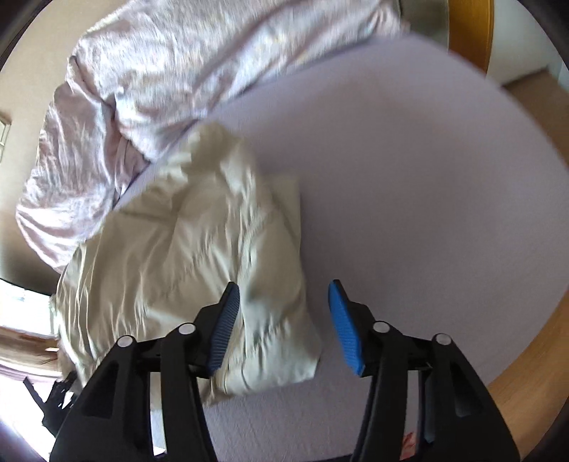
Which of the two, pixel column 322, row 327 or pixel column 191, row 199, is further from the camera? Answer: pixel column 191, row 199
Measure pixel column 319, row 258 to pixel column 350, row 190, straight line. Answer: about 5.6 centimetres
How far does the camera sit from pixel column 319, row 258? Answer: about 15.1 centimetres
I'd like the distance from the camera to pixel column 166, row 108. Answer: about 22.3 centimetres
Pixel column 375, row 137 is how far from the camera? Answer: about 16.4 centimetres
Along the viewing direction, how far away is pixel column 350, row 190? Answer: about 15.7 centimetres
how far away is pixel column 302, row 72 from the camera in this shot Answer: about 22.9 centimetres
